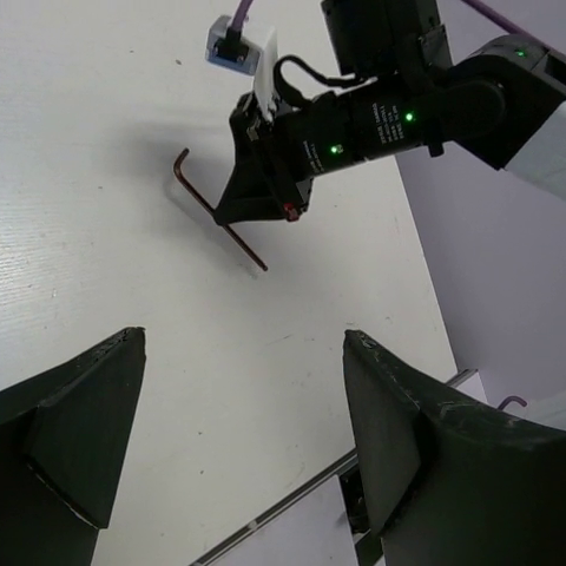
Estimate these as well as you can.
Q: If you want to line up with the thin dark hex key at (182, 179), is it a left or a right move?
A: Left.
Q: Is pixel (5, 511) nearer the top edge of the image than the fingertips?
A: No.
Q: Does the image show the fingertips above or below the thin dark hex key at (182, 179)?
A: Below.
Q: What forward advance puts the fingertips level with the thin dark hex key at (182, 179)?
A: 29.9 cm.
